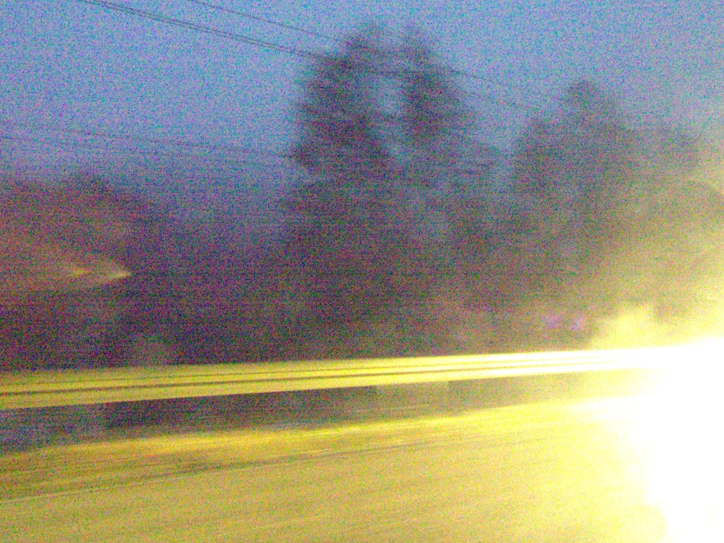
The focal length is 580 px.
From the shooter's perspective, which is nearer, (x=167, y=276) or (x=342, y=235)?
(x=167, y=276)

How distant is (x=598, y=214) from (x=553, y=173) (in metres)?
4.55

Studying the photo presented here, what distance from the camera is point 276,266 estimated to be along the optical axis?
24948 millimetres

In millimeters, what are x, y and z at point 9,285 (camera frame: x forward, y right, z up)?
(22733, -13814, -539)

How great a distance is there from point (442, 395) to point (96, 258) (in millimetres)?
15817

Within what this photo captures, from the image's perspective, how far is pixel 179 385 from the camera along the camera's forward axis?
561cm

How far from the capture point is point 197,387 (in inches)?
224

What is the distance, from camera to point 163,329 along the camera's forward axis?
67.7 ft

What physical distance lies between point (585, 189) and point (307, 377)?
27.3 meters

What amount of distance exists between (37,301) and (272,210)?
9996 mm

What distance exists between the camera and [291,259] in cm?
2578

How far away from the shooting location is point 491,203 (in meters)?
35.4

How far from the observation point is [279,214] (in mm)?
23927

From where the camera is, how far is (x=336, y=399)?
67.4 feet

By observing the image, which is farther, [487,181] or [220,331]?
[220,331]

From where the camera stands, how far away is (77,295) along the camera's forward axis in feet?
72.0

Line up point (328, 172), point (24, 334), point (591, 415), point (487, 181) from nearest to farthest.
point (591, 415) < point (24, 334) < point (328, 172) < point (487, 181)

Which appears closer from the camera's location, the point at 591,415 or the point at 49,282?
the point at 591,415

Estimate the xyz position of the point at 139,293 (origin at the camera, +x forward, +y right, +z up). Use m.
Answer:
(20.79, -8.00, -0.74)

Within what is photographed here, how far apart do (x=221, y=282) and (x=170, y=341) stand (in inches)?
2138

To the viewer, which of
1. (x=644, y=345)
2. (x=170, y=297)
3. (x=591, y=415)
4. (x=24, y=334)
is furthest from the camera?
(x=170, y=297)

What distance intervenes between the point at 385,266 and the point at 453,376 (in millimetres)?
21265

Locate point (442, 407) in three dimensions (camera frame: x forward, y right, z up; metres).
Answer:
(26.90, 3.83, -6.16)
